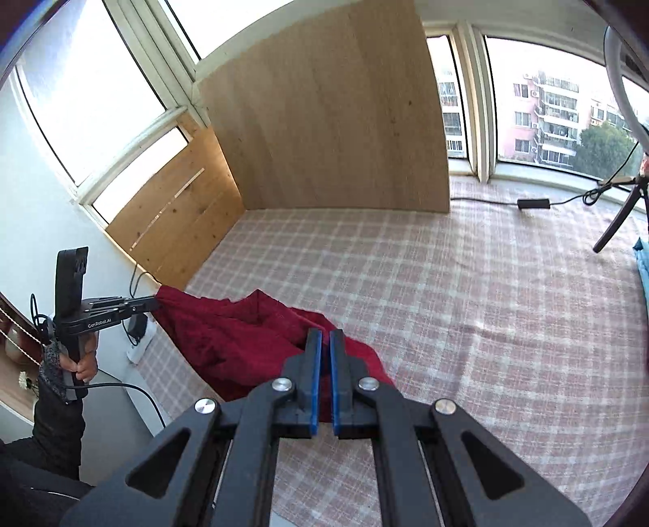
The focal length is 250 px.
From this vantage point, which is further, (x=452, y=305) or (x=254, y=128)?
(x=254, y=128)

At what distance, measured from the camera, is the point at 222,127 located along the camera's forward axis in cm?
50.9

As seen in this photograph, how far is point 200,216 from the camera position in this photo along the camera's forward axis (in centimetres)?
60.0

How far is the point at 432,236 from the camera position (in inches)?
15.91

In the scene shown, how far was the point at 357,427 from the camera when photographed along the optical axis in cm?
6.5

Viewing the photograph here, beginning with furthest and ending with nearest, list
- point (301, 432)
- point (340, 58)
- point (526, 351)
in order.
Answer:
point (340, 58) > point (526, 351) > point (301, 432)

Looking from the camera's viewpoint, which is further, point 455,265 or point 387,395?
point 455,265

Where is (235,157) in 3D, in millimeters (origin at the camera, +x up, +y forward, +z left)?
(292, 564, 227)

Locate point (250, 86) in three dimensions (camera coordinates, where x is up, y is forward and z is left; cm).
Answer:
(38.1, 39.4, 15.3)

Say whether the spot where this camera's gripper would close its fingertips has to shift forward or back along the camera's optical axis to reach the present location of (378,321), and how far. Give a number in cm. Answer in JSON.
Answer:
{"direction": "forward", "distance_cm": 21.9}

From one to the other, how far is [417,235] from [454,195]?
0.134 m

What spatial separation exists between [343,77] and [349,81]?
1.2cm

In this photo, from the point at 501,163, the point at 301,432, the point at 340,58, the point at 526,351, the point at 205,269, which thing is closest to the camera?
the point at 301,432

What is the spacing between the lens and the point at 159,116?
48.9 centimetres

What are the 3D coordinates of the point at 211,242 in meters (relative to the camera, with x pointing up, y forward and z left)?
(0.081, 0.630, 0.309)

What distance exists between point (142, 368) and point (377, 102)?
29.58 inches

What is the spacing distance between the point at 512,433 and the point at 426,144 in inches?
16.76

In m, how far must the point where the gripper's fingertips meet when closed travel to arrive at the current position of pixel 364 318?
0.238

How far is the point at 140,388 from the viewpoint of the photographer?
1.412 feet

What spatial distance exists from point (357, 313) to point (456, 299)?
0.482 ft

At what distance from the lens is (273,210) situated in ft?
2.101

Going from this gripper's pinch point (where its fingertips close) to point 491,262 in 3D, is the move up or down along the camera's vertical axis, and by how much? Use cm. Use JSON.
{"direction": "up", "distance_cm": 5.1}

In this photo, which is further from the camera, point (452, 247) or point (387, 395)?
point (452, 247)

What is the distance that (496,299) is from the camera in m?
0.295

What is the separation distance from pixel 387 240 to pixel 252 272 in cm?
28.5

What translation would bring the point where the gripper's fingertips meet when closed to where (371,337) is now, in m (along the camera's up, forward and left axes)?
(-0.053, 0.207, -0.063)

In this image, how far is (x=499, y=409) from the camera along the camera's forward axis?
0.211 metres
